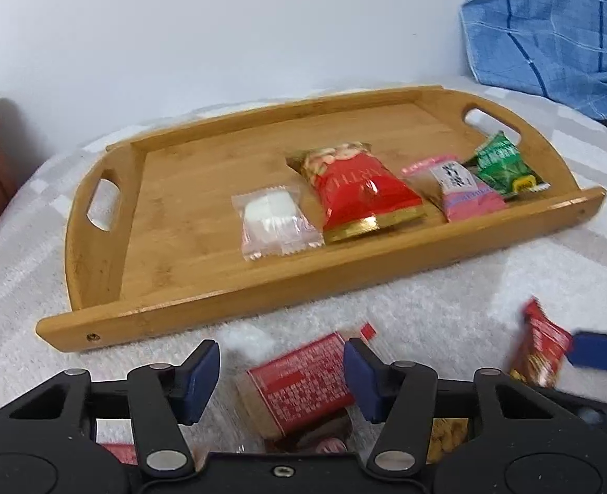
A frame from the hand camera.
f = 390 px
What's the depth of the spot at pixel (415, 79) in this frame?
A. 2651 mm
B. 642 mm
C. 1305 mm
B
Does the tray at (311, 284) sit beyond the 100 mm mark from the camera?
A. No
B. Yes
B
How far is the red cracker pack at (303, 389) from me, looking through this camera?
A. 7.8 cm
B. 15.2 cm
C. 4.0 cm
B
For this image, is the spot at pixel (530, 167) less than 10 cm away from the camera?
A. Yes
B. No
B
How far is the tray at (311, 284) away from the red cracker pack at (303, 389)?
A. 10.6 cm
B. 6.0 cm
B
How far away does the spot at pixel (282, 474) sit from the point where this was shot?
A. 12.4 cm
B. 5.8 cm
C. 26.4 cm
B
